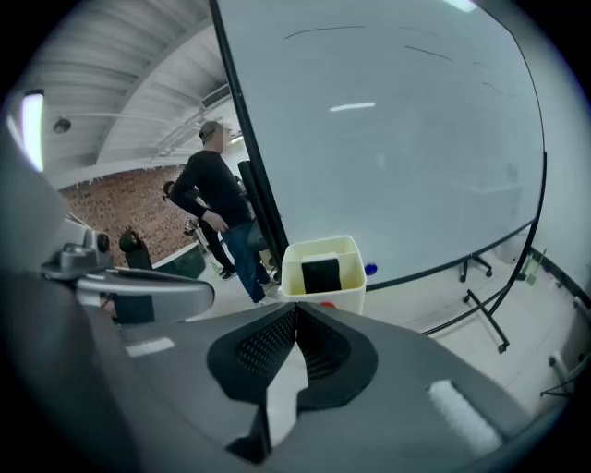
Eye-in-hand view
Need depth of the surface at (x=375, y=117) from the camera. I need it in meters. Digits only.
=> 0.153
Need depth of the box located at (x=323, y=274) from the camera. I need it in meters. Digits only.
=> 0.188
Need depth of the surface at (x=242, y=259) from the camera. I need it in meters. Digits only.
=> 1.051
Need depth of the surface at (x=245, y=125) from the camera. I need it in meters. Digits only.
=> 0.181
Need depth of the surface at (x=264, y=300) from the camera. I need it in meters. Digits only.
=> 1.206
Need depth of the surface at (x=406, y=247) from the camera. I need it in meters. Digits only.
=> 0.240
